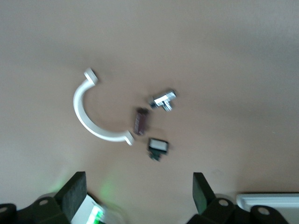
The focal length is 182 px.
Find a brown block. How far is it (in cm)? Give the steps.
Location: (141, 120)
Edges: (139, 135), (143, 107)
Span in pixels = sqrt((143 - 139)**2 + (135 - 107)**2) = 28 px
True span ~ 6.8 cm
Distance = focal length * true span / span in pixels = 182 * 6.8 / 28 = 44.2 cm
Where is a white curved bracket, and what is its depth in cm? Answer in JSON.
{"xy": [85, 118], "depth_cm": 44.5}
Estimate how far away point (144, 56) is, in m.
0.359
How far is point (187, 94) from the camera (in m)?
0.389
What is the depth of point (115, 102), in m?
0.422
